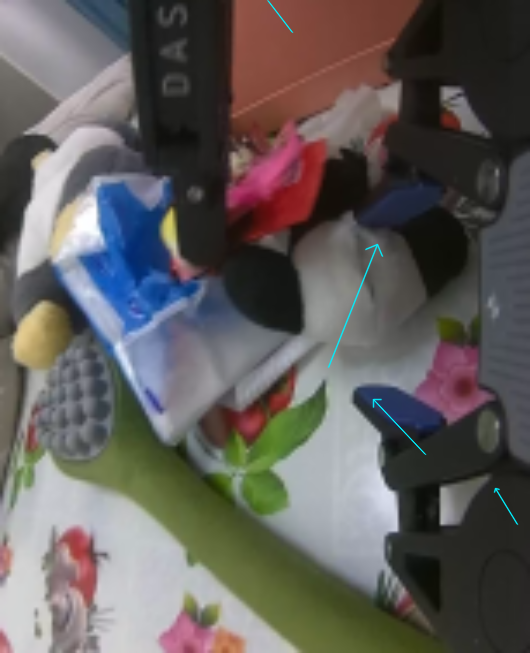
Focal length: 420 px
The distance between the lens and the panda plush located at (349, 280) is 151 mm.
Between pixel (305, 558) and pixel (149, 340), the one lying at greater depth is pixel (149, 340).
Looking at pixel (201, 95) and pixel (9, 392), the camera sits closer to pixel (201, 95).
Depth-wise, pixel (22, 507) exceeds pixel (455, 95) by 101 mm.
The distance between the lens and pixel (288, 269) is 157 mm.
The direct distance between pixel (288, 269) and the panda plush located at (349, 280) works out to 23 mm.
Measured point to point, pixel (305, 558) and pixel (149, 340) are 118 mm apart.
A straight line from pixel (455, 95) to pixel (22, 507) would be 467 mm long.
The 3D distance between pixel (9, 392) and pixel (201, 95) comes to 443 mm.
